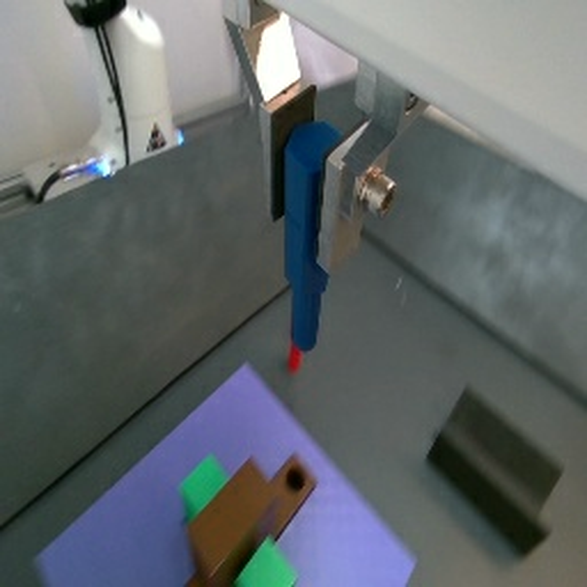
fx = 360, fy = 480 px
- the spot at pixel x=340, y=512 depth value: 33.7 centimetres
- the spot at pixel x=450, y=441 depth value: 39.7 centimetres
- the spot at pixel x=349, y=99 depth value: 69.5 centimetres
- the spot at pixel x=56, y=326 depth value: 38.5 centimetres
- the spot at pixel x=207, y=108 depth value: 101.5 centimetres
